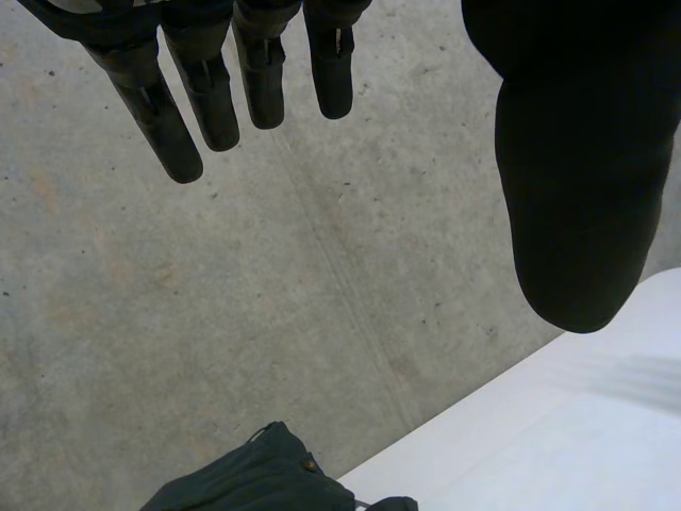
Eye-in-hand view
When the spot at column 469, row 51 and the spot at column 45, row 297 are compared by distance to the camera, the closer is the spot at column 45, row 297.
distance from the spot at column 467, row 327 to the spot at column 530, row 375 is roughly 12.8 centimeters
The real-world distance between the spot at column 441, row 184 and the spot at column 192, row 290 is approximately 46.6 centimeters.
The spot at column 530, row 375 sits 70.0 centimeters from the camera.
The distance between the lens and the spot at column 467, row 327 is 75.1 centimeters.
